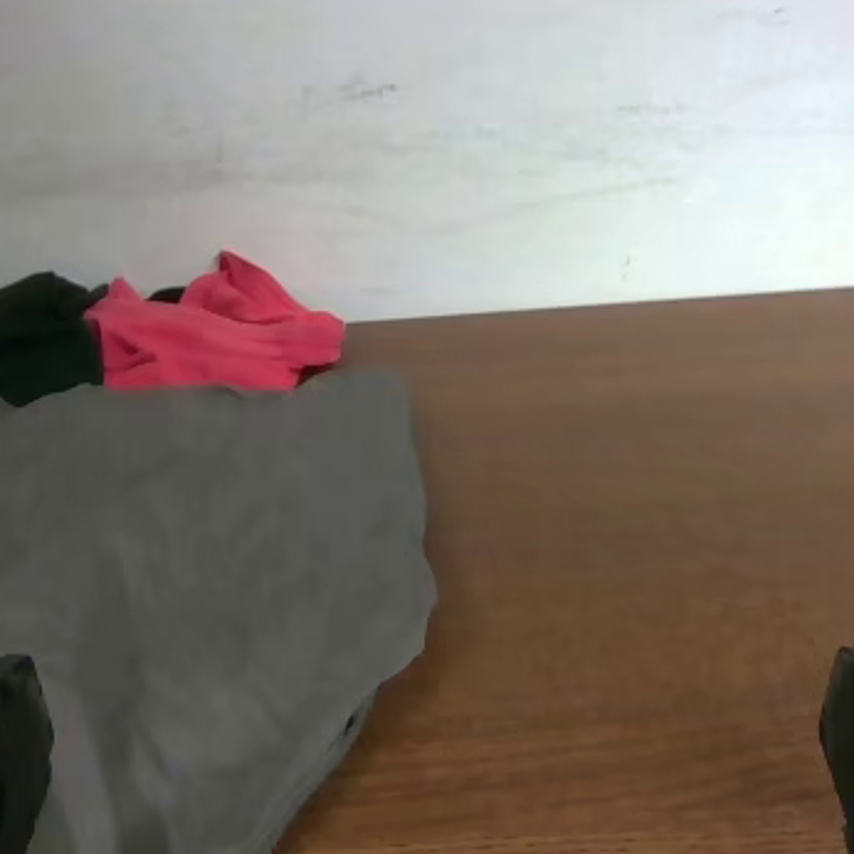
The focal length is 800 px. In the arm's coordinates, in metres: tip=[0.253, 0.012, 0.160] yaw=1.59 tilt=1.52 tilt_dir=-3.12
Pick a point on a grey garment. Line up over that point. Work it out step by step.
Grey garment: at (161, 536)
Where the gripper would land: below the image
Error right in the image: about -0.128 m
Error up in the image: about 0.206 m
Image right, in the arm's axes = (cos(yaw), sin(yaw)) = (cos(1.59), sin(1.59)) = (-0.019, 1.000)
Image up, in the arm's axes = (-sin(yaw), cos(yaw)) = (-1.000, -0.019)
Move = error right * image right + error up * image up = -0.128 * (-0.019, 1.000) + 0.206 * (-1.000, -0.019) = (-0.204, -0.132) m
New position = tip + move = (0.253, 0.012) + (-0.204, -0.132) = (0.049, -0.120) m
Length of the move = sqrt((-0.204)^2 + (-0.132)^2) = 0.243 m
Lined up before the move (within 0.02 m)? 0.243 >= 0.02, so no
